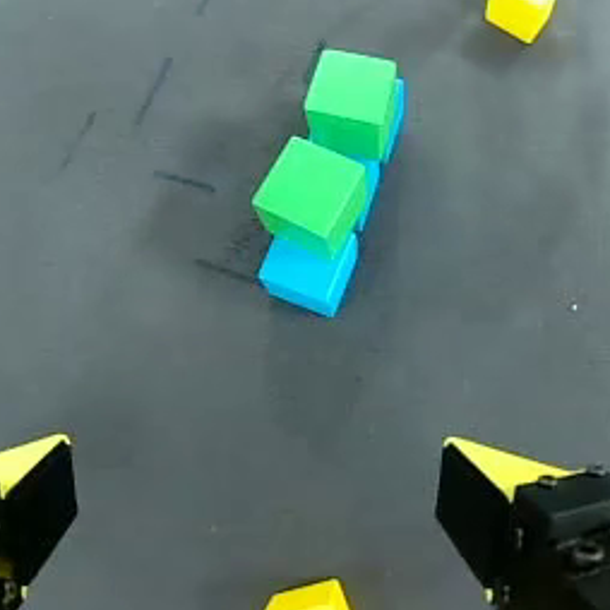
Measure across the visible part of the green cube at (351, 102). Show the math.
Actual size ≈ 3.4 cm
Edges: (308, 89), (395, 116)
Size in the image = sqrt((395 - 308)^2 + (116 - 89)^2) = 91 px
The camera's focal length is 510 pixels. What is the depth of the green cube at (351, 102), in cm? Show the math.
Depth = focal length * actual size / size in the image = 510 * 3.4 / 91 = 19.1 cm
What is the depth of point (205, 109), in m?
0.262
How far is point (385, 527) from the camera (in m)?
0.184
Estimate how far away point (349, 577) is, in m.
0.181
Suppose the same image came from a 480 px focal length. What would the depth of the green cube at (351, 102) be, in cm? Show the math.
Depth = focal length * actual size / size in the image = 480 * 3.4 / 91 = 17.9 cm
